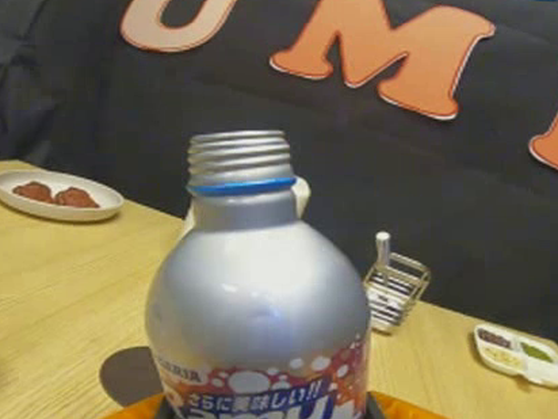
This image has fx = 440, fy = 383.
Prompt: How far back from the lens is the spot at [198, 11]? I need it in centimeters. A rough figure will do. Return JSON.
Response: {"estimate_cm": 82}

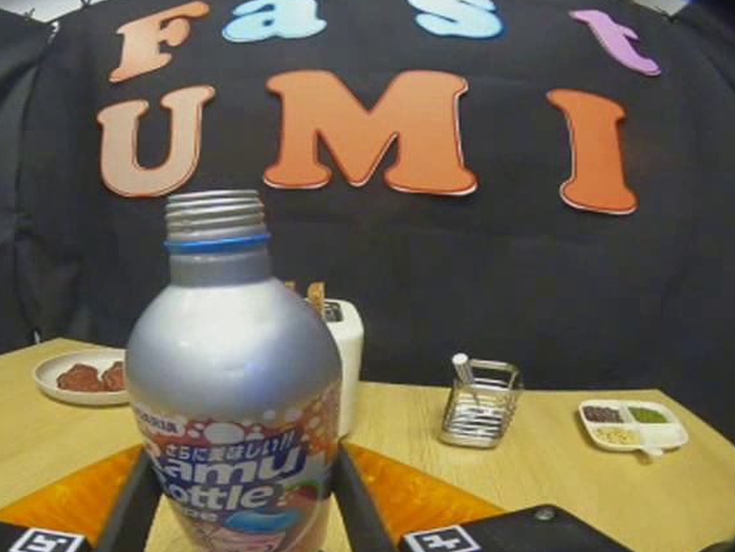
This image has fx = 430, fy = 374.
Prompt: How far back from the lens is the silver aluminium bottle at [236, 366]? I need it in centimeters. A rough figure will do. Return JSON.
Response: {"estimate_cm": 10}

